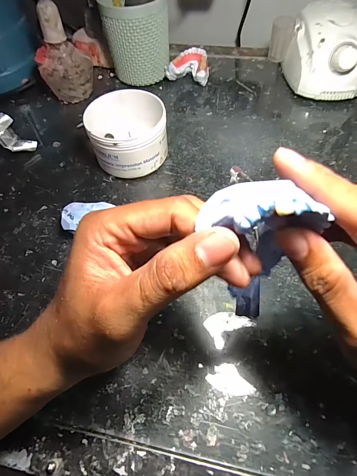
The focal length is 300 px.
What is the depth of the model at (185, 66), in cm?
46.4
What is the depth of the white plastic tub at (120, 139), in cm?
36.2
